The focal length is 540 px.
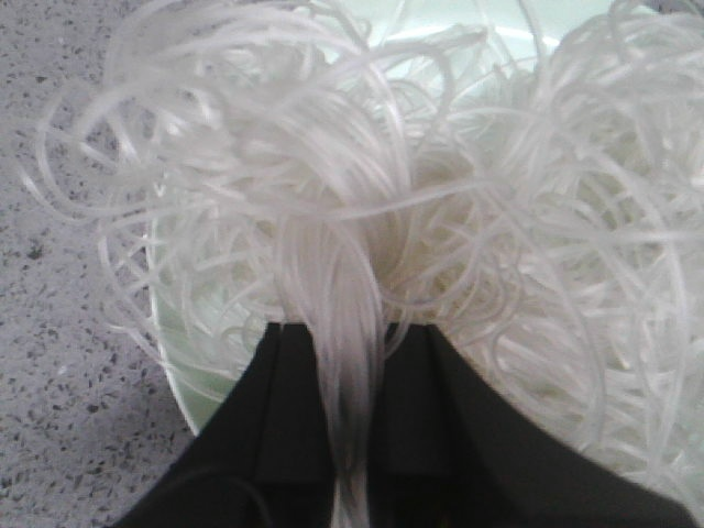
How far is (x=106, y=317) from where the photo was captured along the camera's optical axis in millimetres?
170

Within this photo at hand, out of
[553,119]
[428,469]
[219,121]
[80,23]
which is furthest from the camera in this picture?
[80,23]

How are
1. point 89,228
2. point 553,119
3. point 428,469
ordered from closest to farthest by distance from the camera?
1. point 428,469
2. point 553,119
3. point 89,228

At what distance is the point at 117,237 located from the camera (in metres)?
0.174

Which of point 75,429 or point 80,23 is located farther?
point 80,23

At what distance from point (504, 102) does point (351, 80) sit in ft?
0.184

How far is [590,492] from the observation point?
0.063 m

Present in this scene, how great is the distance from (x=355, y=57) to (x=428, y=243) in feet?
0.168

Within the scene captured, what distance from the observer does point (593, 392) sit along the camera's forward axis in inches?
5.70

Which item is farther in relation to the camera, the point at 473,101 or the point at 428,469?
the point at 473,101

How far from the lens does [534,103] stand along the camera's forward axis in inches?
6.34

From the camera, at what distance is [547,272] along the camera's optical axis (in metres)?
0.145

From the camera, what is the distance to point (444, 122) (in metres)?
0.162

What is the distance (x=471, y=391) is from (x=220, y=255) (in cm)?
8.1

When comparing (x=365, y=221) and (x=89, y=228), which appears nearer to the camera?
(x=365, y=221)

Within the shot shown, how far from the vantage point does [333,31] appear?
14.2 cm

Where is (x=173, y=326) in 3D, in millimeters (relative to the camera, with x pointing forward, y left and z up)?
(147, 49, -24)

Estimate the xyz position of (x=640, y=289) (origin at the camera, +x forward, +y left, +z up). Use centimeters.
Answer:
(14.8, -7.8, -1.4)

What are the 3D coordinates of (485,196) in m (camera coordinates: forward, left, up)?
(0.143, -0.035, 0.011)

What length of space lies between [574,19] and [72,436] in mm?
206

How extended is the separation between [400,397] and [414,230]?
5.0 cm

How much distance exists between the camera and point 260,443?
0.077 m

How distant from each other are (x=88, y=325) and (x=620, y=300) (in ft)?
0.517
